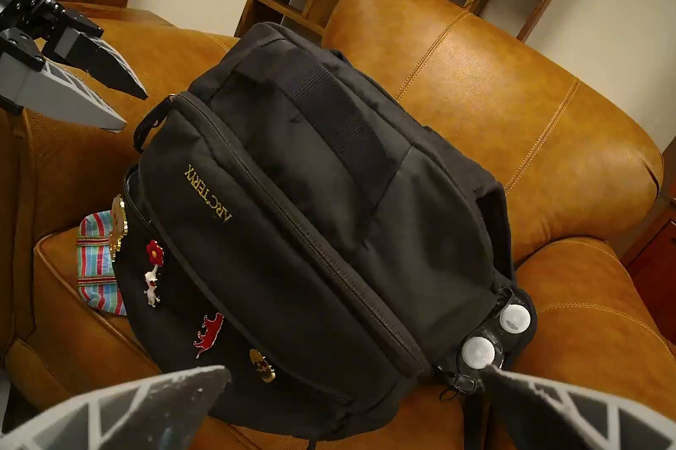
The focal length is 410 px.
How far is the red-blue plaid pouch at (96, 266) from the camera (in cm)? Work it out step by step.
Real span ≈ 9.4 cm
Edge pixels: (90, 215), (103, 311)
Span in the image = √((103 - 90)² + (311 - 215)²) = 97 px
Depth = focal length · real span / span in the image = 410 · 9.4 / 97 = 39.7 cm
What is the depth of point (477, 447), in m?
0.46
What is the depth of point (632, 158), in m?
0.77
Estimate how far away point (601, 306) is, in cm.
55.6
